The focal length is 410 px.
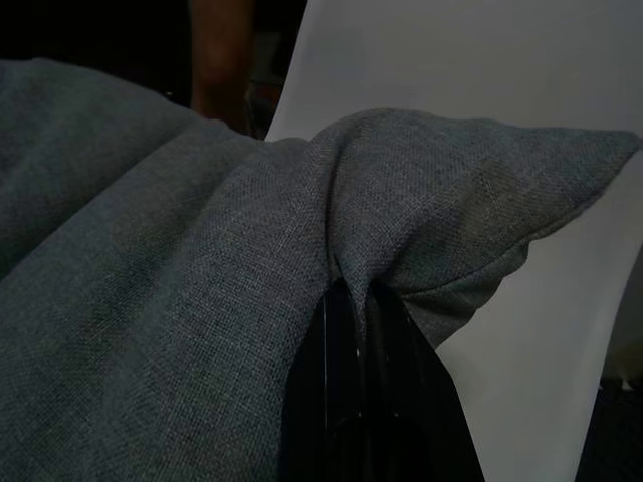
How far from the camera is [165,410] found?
0.083 meters

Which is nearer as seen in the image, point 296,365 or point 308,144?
point 296,365

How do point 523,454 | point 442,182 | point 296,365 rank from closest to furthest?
point 296,365, point 442,182, point 523,454

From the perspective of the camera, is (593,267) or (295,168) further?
(593,267)

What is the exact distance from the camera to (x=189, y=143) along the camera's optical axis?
0.154 m

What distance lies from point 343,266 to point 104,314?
0.063m

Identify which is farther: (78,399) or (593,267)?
(593,267)

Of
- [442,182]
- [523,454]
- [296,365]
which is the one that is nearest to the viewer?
[296,365]

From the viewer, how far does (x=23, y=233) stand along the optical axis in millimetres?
131

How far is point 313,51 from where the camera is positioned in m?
0.442

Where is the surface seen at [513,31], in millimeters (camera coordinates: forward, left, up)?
(380, -181, 186)

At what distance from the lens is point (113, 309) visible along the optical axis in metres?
0.108

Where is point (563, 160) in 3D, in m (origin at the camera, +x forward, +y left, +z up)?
(0.112, -0.067, 0.020)

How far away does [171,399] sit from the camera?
85 mm

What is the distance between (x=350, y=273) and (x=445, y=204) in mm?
30

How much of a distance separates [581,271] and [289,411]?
1.321 feet

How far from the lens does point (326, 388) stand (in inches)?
2.81

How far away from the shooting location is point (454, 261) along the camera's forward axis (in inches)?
4.37

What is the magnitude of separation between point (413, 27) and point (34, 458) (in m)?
0.444

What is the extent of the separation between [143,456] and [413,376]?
2.11 inches

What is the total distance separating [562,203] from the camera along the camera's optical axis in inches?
4.26

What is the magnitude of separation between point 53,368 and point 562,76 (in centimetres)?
42.8

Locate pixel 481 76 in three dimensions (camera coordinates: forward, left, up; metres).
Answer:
(0.406, -0.161, 0.154)
